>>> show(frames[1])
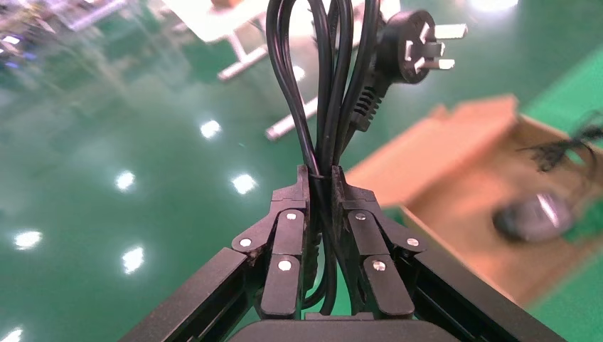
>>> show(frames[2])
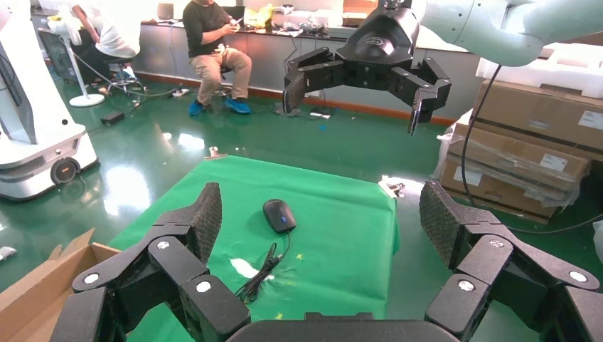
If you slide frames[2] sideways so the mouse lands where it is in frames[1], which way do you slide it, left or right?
Right.
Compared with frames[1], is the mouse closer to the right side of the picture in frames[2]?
No.
